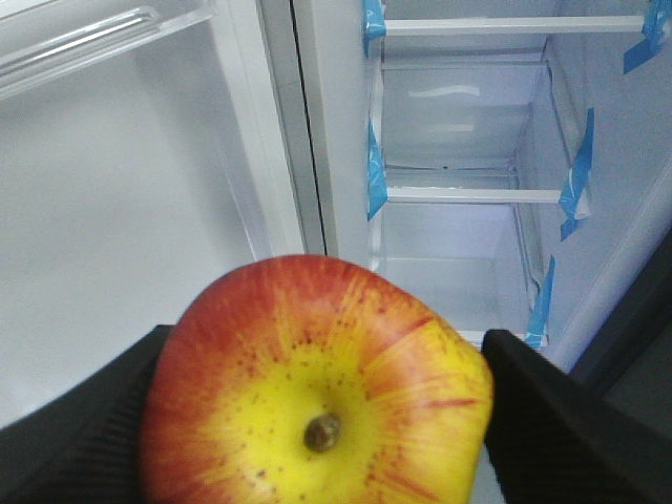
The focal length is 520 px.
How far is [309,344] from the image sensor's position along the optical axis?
0.09m

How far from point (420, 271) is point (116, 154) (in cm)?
97.5

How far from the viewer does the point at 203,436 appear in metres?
0.09

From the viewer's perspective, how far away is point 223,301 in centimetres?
9.7

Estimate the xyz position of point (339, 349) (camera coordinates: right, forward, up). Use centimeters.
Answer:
(0.1, 9.1, -2.0)

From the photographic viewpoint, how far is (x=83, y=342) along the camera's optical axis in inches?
16.68

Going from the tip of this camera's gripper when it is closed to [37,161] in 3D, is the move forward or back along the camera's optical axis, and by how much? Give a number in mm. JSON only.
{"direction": "forward", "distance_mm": 185}

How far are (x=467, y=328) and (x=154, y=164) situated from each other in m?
0.86

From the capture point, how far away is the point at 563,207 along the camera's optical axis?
722 millimetres

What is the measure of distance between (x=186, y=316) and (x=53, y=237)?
0.29 metres

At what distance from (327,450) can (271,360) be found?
0.057ft

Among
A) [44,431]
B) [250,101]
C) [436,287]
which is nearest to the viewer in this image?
[44,431]

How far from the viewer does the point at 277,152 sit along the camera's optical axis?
38.1 cm

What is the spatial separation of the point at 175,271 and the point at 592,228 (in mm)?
532

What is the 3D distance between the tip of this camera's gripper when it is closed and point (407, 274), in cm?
113.4

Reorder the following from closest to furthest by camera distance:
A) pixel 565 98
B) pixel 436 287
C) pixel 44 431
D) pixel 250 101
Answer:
pixel 44 431 → pixel 250 101 → pixel 565 98 → pixel 436 287

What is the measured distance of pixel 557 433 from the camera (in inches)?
3.30

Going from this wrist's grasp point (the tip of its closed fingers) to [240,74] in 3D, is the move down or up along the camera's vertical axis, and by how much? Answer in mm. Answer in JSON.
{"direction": "up", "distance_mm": 127}

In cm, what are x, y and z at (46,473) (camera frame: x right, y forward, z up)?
(-3.5, 6.3, -2.9)

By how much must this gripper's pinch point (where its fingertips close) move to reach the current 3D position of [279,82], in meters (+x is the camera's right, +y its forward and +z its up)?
(-0.038, 0.233, 0.133)

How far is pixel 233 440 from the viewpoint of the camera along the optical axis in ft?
0.28

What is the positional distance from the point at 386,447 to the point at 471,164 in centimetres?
107.7

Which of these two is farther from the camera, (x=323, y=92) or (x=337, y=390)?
(x=323, y=92)

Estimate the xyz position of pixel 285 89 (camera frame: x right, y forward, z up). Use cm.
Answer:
(-3.5, 36.0, 10.0)

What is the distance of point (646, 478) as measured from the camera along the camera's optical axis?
0.07 metres

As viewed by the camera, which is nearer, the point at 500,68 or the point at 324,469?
the point at 324,469

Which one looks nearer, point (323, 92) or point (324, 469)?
point (324, 469)
